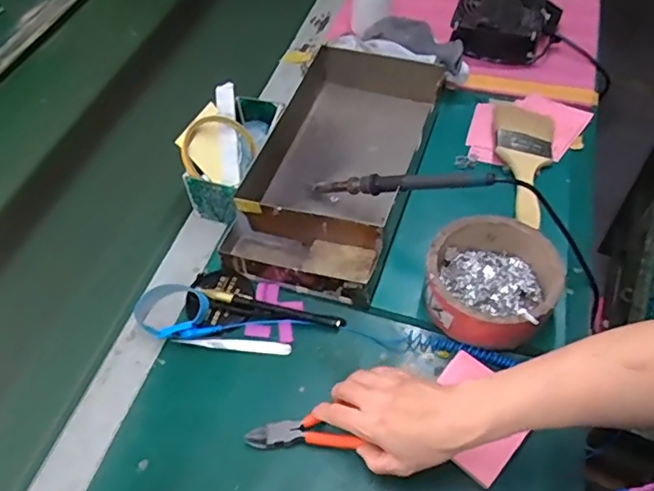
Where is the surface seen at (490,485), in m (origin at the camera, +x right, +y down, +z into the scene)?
(0.133, 0.196, 0.456)

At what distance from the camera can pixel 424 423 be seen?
1.367 feet

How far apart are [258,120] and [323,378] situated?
32.3 cm

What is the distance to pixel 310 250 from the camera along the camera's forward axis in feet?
1.866

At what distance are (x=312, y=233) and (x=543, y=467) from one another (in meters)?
0.298

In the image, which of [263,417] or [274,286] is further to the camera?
[274,286]

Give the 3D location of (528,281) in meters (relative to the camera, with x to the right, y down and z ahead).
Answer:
(0.203, 0.036, 0.560)

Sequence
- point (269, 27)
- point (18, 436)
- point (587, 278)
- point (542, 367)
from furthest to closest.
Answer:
point (269, 27)
point (587, 278)
point (18, 436)
point (542, 367)

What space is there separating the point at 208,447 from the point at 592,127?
591mm

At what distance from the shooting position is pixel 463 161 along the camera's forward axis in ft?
2.183

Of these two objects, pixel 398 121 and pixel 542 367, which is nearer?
pixel 542 367

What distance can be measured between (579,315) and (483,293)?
94 mm

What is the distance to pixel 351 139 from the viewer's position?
27.10 inches

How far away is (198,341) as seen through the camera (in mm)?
536

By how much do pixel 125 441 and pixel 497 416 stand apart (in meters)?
0.318

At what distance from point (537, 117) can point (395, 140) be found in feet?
0.605

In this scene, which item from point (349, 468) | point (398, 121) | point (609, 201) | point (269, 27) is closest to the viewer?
point (349, 468)

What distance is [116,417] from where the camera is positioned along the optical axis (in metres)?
0.507

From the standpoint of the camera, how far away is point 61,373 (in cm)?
54.4

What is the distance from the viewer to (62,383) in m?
0.542

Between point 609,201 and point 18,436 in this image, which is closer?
point 18,436

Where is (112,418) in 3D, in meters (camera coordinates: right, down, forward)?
(-0.196, 0.157, 0.507)

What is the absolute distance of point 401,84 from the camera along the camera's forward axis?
703 mm
